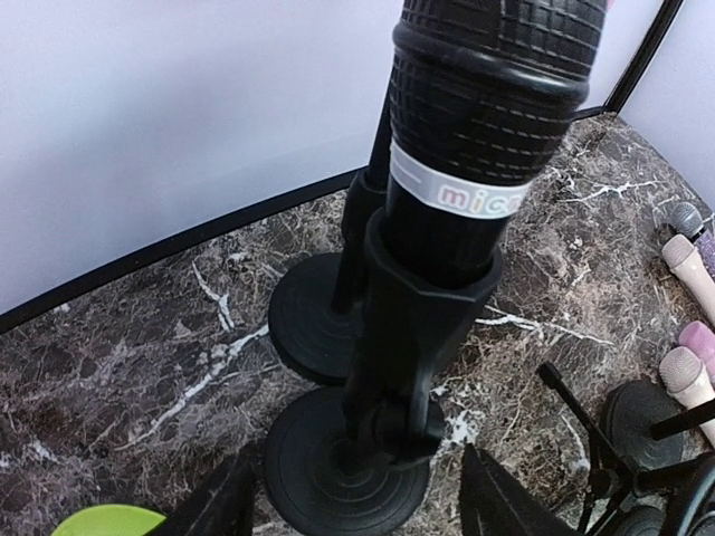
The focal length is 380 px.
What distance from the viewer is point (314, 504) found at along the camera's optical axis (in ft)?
0.674

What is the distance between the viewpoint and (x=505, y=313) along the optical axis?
0.319 m

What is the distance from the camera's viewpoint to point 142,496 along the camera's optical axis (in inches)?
8.01

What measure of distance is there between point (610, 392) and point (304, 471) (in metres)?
0.279

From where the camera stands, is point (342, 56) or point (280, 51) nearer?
point (280, 51)

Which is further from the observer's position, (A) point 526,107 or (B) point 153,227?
(B) point 153,227

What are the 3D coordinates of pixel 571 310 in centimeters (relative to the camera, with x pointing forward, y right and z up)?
(32.9, 21.8, -4.0)

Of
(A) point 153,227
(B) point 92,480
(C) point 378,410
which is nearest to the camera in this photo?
(C) point 378,410

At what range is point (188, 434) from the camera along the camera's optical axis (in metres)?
0.233

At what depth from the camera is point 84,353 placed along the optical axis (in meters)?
0.250

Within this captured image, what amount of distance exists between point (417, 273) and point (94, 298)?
297 millimetres

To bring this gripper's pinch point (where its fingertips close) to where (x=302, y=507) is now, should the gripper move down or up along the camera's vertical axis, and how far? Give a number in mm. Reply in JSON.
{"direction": "down", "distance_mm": 92}

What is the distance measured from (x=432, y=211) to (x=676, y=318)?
0.465 m

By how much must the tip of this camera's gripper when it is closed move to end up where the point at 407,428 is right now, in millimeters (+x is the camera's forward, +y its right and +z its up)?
(15, 15, 7)

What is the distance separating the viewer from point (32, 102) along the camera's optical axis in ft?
0.549

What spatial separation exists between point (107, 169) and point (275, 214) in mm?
160

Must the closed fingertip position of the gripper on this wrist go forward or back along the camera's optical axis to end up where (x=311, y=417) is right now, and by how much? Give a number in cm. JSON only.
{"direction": "forward", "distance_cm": 14.6}

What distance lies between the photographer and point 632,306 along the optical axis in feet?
1.127

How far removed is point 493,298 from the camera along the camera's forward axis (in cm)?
32.6

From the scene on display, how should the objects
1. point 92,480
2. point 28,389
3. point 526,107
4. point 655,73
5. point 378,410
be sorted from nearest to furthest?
point 526,107 → point 378,410 → point 92,480 → point 28,389 → point 655,73

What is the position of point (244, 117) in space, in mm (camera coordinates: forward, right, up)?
(279, -82, 120)

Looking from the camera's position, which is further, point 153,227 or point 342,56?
point 153,227

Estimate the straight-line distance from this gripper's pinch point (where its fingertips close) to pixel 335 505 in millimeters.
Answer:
147

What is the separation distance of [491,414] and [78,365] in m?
0.325

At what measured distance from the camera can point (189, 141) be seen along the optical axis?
26.7cm

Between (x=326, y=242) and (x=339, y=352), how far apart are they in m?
0.109

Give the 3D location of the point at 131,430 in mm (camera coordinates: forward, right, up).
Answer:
(227, -155, -115)
